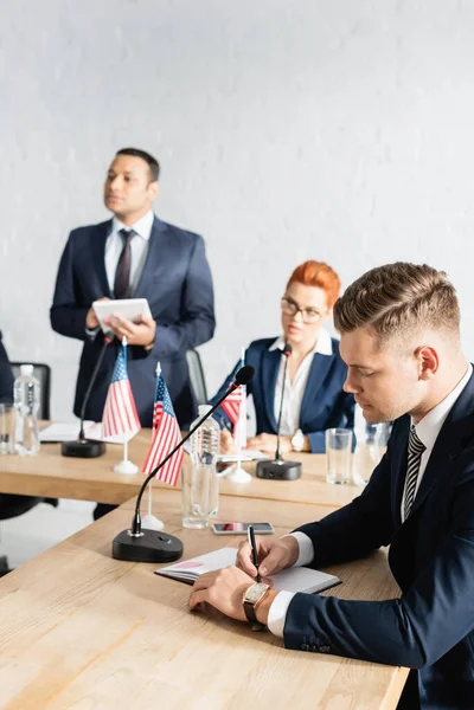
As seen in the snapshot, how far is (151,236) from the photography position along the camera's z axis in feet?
13.2

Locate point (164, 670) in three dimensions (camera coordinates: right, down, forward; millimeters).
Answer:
(-111, 480, 1354)

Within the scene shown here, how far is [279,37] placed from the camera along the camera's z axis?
15.0ft

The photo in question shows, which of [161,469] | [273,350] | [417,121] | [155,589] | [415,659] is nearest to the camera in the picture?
[415,659]

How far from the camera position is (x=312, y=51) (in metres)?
4.52

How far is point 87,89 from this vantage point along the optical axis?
192 inches

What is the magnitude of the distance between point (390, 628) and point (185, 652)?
325mm

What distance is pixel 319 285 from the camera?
3.23 metres

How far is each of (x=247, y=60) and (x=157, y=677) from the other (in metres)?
3.87

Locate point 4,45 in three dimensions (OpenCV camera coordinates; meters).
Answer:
(-1.30, -1.73, 4.99)

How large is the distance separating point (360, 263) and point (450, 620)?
3.31 metres

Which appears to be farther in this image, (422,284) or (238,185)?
(238,185)

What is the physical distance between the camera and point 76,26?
485 centimetres

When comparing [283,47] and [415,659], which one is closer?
[415,659]

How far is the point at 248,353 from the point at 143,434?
531mm

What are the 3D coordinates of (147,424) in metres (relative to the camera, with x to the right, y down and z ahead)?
(-0.38, 0.29, 3.76)

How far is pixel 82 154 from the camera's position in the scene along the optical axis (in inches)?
194

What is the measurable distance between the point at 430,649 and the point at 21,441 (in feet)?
6.16

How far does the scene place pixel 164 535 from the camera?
1935mm

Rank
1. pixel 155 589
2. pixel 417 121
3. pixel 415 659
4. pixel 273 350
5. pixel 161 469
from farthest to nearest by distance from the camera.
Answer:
pixel 417 121, pixel 273 350, pixel 161 469, pixel 155 589, pixel 415 659

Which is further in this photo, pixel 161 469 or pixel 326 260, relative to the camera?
pixel 326 260

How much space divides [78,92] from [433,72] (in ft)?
6.25

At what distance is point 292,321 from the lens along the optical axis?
325cm
